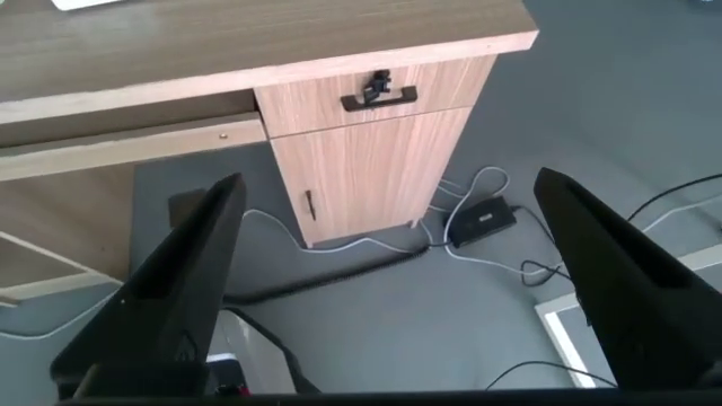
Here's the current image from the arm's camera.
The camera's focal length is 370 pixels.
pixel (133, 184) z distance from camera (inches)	42.2
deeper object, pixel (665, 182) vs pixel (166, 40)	pixel (665, 182)
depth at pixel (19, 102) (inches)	14.9
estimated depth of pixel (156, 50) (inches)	16.1
